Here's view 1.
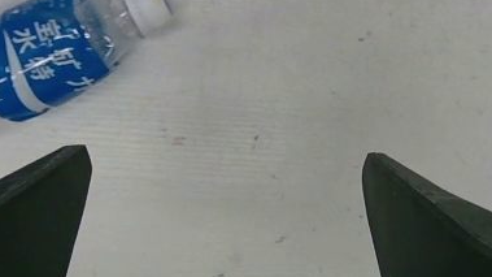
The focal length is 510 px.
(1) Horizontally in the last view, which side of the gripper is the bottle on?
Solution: left
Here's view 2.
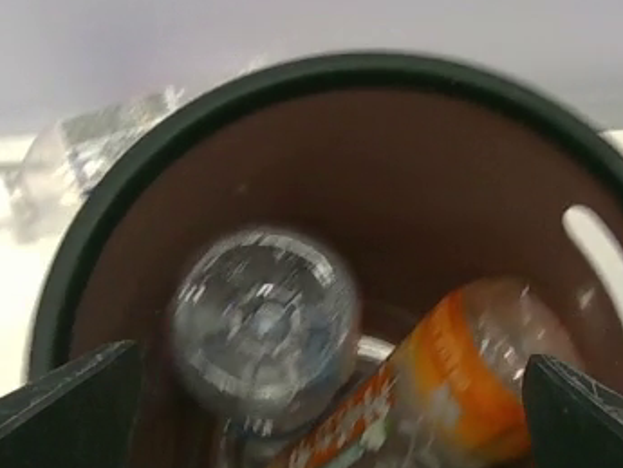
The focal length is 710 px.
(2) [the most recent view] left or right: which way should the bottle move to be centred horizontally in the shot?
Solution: left
